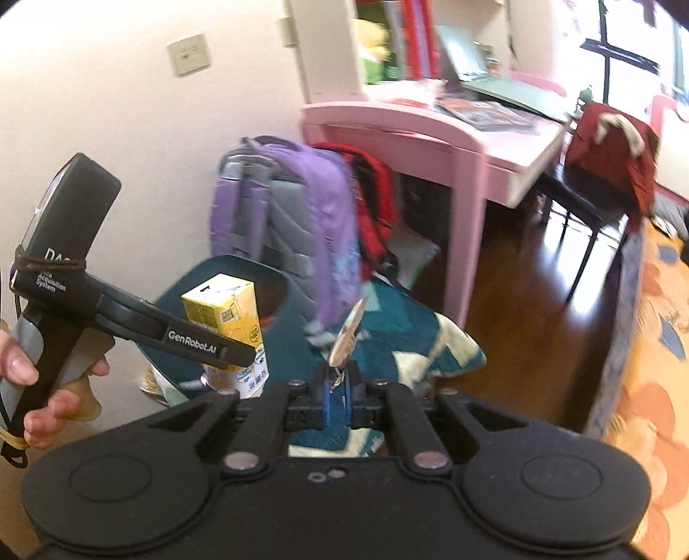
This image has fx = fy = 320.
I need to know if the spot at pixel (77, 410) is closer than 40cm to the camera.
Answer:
Yes
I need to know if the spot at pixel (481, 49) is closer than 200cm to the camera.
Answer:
Yes
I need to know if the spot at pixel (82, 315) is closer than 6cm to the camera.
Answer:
No
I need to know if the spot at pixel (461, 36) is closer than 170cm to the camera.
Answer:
Yes
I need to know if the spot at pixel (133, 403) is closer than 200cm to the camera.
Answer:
Yes
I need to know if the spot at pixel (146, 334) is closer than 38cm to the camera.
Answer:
Yes
